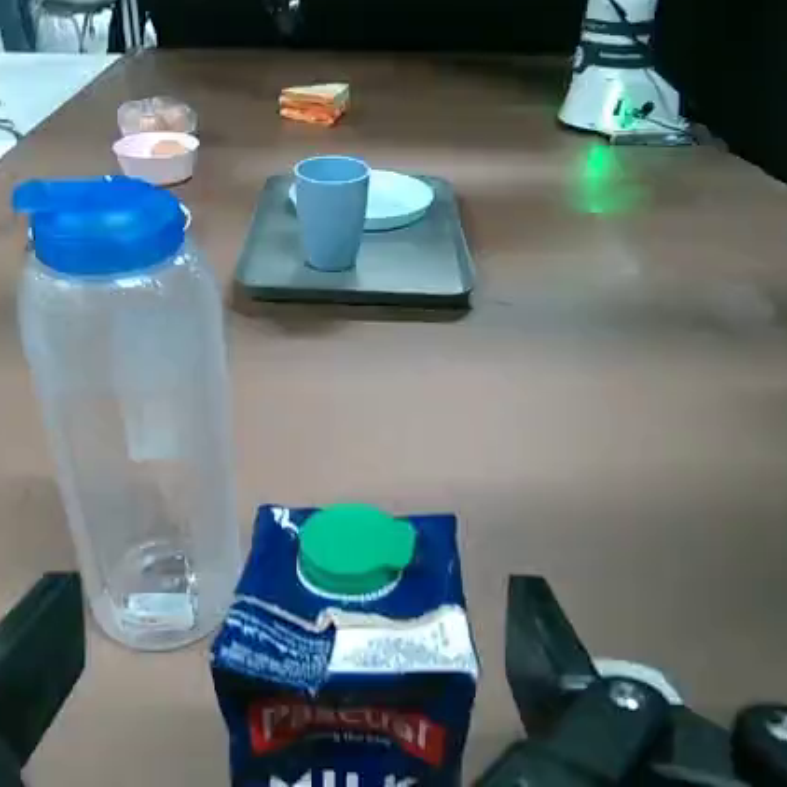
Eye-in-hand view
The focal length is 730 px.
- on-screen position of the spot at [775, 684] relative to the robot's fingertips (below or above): below
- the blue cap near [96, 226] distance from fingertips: 18.2cm
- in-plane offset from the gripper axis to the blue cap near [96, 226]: 8.8cm to the left and 8.2cm up
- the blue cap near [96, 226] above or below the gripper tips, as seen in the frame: above
